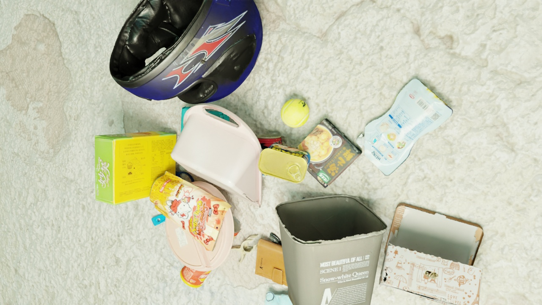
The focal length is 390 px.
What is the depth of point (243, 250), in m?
0.994
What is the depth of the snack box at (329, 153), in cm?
88.2
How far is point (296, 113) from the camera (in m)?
0.848
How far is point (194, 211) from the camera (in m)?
0.913
